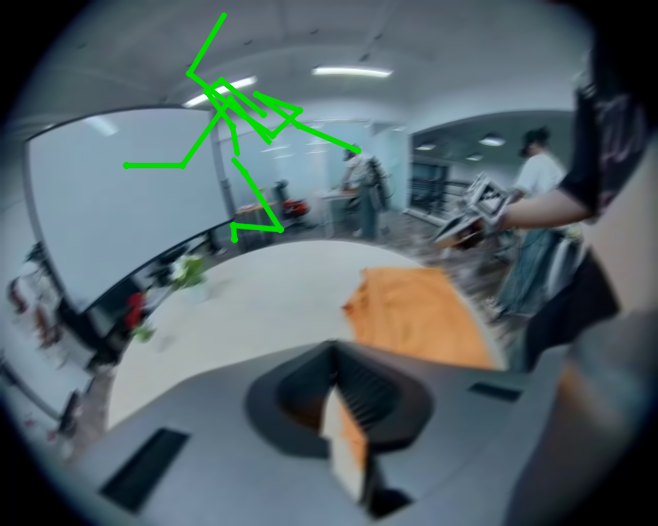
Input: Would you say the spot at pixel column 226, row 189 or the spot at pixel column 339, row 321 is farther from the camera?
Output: The spot at pixel column 226, row 189.
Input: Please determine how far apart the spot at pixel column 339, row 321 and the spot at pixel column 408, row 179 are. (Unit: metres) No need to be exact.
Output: 4.4 m.
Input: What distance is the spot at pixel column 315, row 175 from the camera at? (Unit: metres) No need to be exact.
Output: 3.2 m.
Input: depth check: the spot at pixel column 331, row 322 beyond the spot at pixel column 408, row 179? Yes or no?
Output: No.
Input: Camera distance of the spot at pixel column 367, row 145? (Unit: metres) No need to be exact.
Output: 3.0 m.
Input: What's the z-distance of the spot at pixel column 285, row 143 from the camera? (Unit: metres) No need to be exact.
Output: 2.7 m.
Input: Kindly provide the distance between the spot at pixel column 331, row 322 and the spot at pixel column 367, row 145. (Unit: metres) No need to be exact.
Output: 4.1 m.
